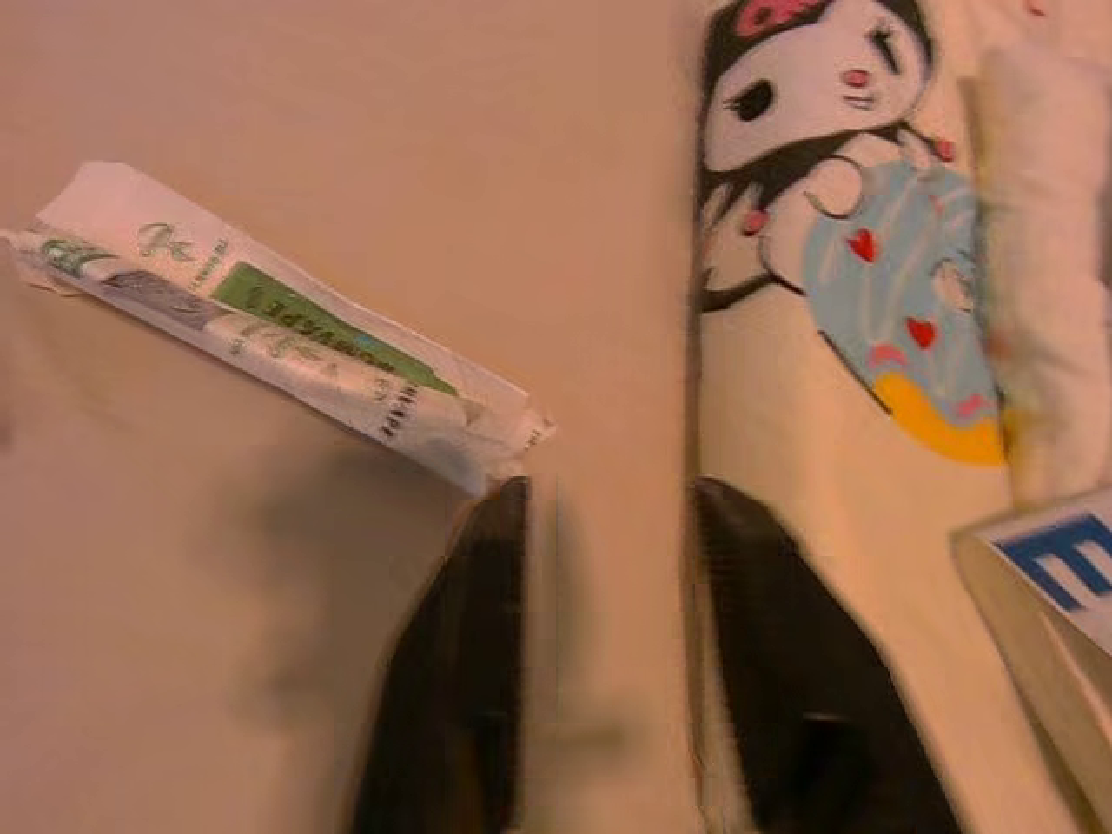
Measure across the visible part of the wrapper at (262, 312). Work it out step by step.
Real size ≈ 15.6 cm
Opposite edges: (43, 207), (535, 444)
Size in the image = √((535 − 43)² + (444 − 207)²) = 546 px
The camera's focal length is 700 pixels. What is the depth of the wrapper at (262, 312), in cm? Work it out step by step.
Depth = focal length × real size / size in the image = 700 × 15.6 / 546 = 20.0 cm
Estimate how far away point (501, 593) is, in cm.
8.2
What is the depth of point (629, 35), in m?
0.310
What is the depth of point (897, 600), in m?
0.194
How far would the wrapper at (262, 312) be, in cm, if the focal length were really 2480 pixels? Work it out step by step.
Depth = focal length × real size / size in the image = 2480 × 15.6 / 546 = 70.9 cm
